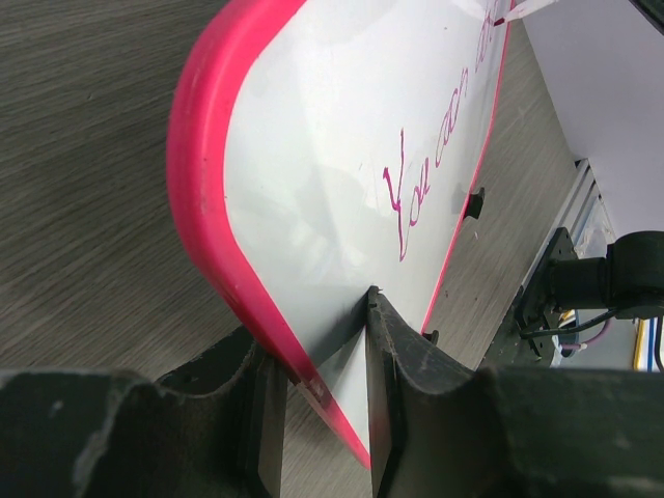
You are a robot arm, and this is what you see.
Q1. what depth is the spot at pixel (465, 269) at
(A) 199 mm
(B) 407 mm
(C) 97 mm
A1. (B) 407 mm

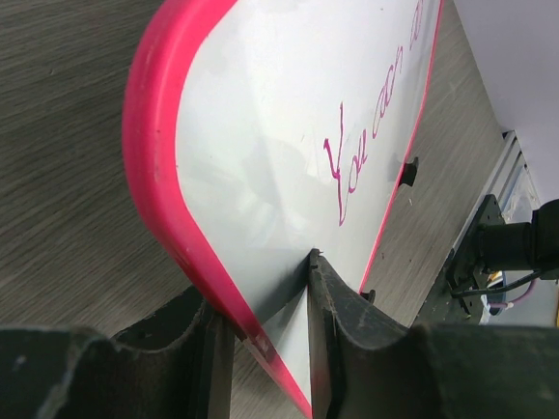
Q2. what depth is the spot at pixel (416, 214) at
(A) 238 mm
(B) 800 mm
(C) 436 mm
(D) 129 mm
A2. (C) 436 mm

